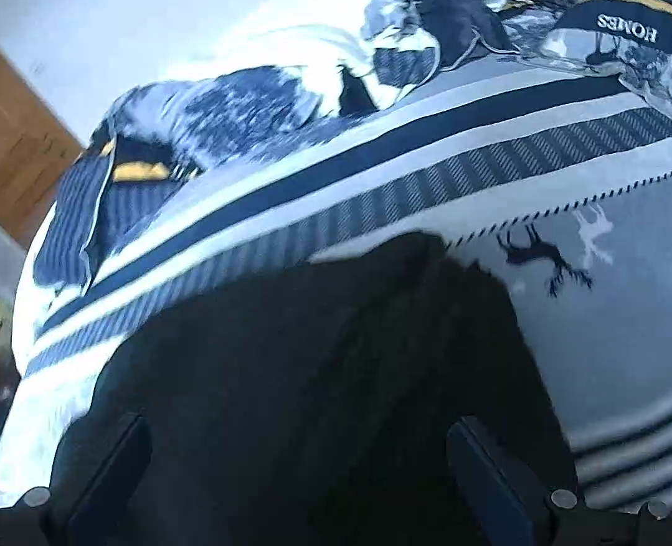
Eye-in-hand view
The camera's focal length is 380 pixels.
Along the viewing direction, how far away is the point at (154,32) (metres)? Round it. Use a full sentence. Along the camera's viewing axis, the point at (154,32) is 1.49 m out.
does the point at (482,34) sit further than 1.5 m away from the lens no
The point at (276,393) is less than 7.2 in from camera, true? no
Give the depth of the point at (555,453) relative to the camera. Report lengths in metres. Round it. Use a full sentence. From the viewpoint of this photo, the point at (555,453) is 0.18 m away.
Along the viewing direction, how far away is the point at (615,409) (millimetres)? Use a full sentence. Looking through the camera, the point at (615,409) is about 225 mm away.
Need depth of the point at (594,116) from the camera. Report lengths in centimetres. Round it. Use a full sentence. From where the picture was taken, the point at (594,116) is about 46 cm away.
